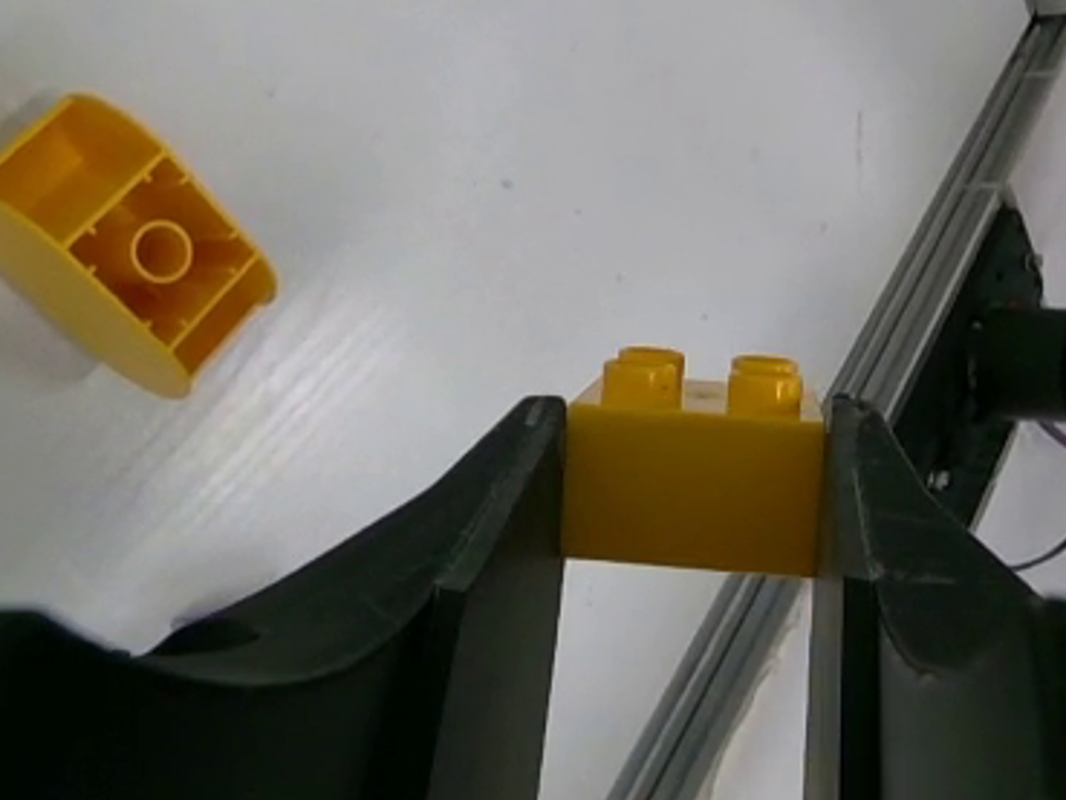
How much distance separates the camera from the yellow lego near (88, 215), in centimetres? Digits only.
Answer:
22.6
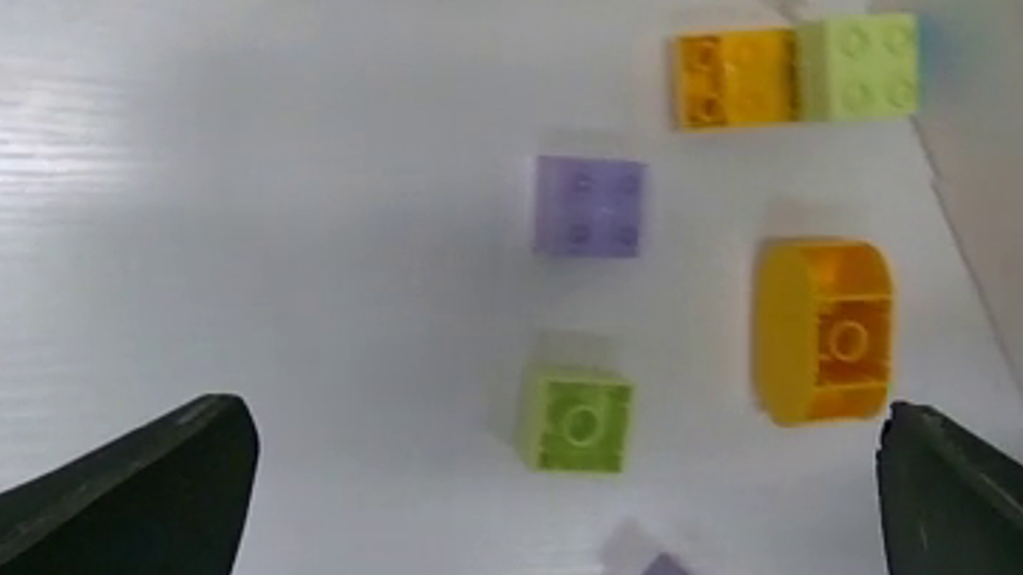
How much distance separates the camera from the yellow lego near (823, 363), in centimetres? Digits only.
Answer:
37.6
